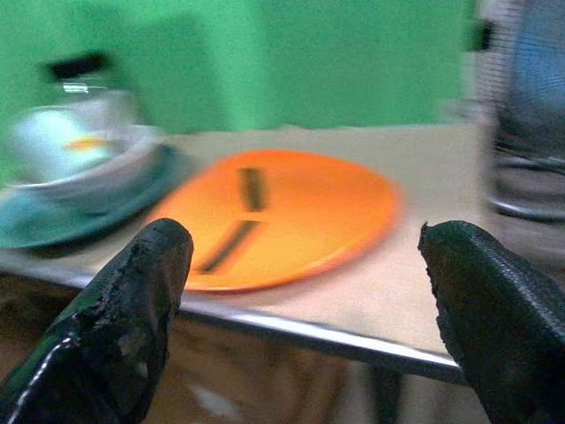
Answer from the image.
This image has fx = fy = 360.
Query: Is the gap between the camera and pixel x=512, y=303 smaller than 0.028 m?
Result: No
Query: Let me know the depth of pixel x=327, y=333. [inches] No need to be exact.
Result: 9 in, roughly.
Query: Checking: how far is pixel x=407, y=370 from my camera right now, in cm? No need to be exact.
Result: That's 21 cm.
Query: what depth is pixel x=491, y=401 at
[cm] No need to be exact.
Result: Somewhere near 7 cm.
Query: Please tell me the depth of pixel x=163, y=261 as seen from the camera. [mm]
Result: The camera is 80 mm from pixel x=163, y=261.
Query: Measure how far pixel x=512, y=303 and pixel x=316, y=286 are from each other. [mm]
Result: About 198 mm apart.
